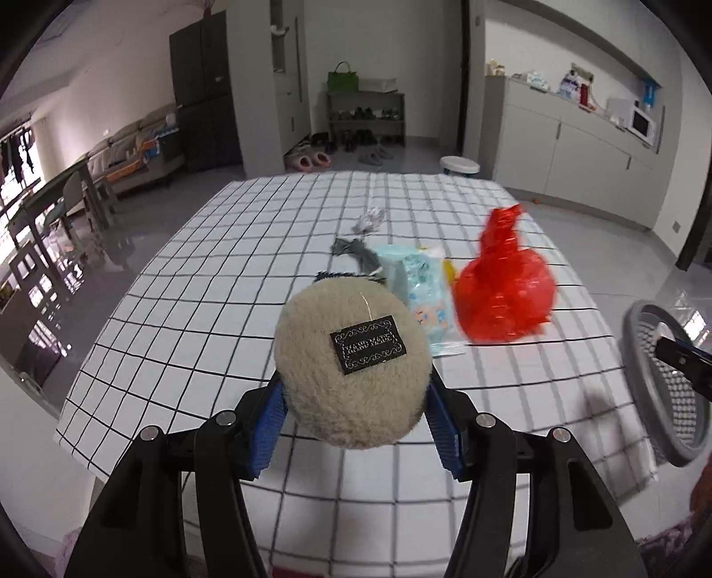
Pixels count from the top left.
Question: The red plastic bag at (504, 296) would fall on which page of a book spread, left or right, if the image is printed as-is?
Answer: right

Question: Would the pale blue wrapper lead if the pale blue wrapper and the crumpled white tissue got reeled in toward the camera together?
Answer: yes

